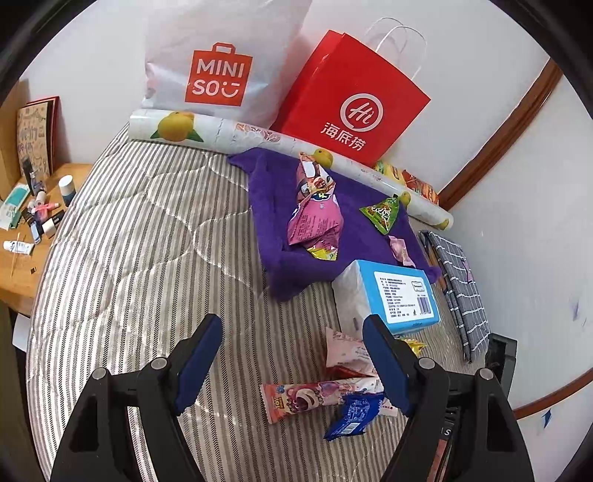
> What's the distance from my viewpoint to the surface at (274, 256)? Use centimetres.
About 22.5 cm from the camera.
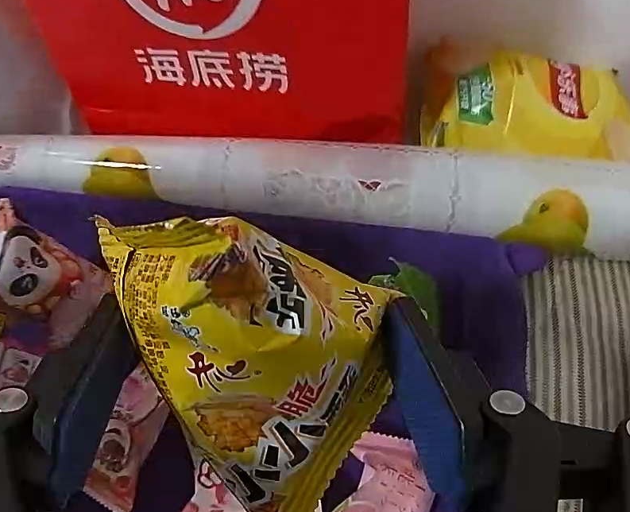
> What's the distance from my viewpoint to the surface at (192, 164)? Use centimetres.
About 25.8 cm from the camera.
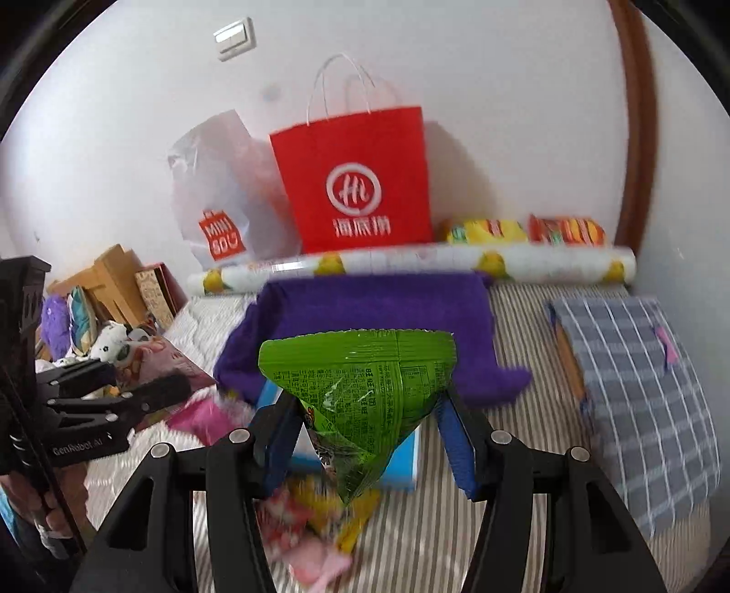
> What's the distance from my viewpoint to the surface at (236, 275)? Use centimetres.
About 47.0 cm from the camera.
